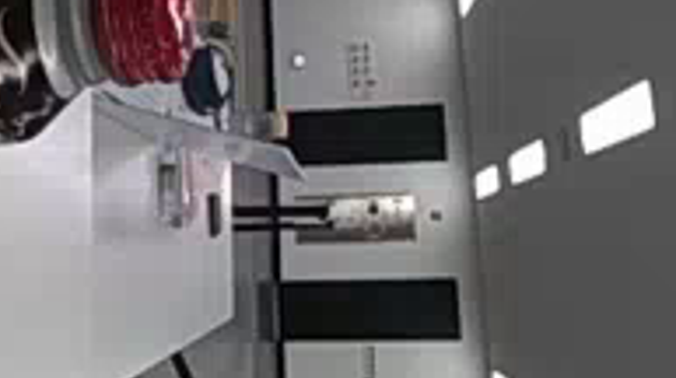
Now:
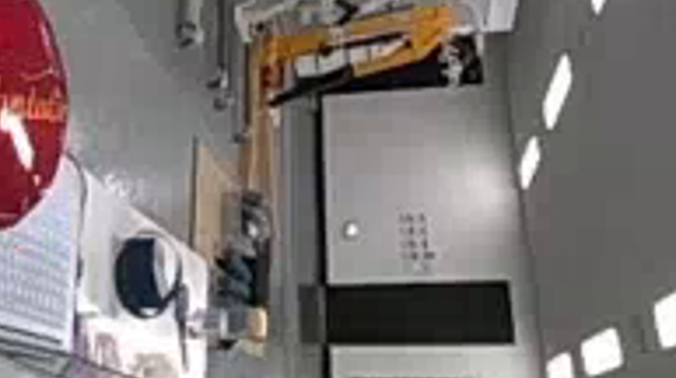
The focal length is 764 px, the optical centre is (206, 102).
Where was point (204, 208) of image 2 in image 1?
hidden
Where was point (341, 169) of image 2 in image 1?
[289, 1]
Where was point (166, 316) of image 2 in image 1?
[209, 119]
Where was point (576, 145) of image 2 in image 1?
out of view
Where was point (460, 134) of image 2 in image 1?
out of view
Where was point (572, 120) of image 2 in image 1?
out of view
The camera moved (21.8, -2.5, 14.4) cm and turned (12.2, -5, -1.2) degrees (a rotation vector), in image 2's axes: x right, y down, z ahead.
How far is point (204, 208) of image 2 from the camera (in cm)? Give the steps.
Match in image 1: hidden, so can't triangulate
Estimated depth ≈ 455.1 cm
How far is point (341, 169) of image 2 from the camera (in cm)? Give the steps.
Match in image 1: (289, 1)
Lens distortion: small
Without the rotation = (289, 1) rotated by (-12.2, 5, 1.2) degrees = (357, 167)
Parallax in x = 357 - 341 = 16 px
Pixels from centre = 357 - 206 = 151 px
Depth = (focal length × move right - pixels from centre × move ahead) / parallax = (764 × 21.8 - 151 × 14.4) / 16 = (16655.2 - 2174.4) / 16 = 14480.8 / 16 = 905.0 cm
